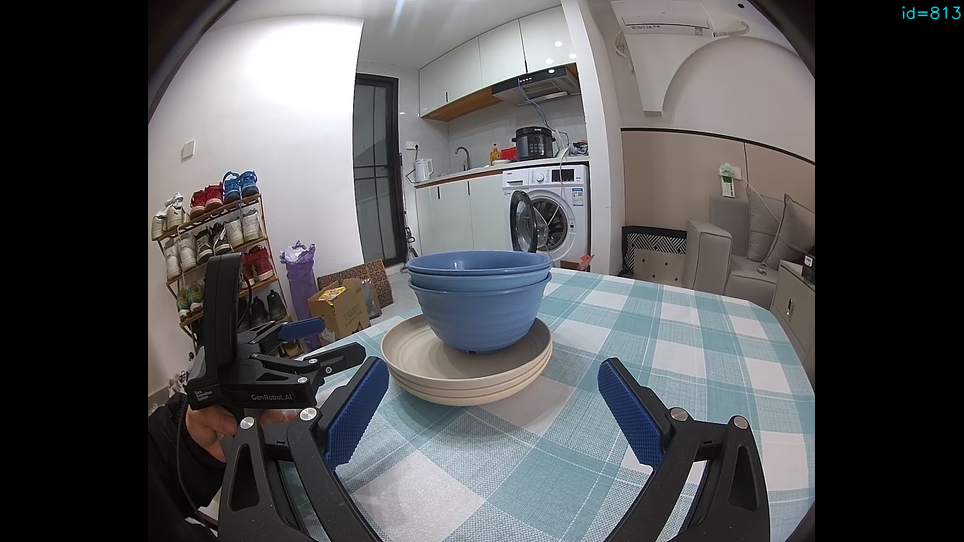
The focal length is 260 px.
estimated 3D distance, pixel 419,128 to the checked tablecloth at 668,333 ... 2.92 m
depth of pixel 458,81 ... 1.86 m
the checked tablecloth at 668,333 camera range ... 0.32 m
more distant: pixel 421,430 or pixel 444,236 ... pixel 444,236
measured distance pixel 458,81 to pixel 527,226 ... 1.69 m
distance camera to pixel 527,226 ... 1.68 m
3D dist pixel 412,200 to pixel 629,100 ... 2.28 m
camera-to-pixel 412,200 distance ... 2.49 m
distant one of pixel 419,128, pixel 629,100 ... pixel 419,128
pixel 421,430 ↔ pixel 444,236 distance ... 2.34 m
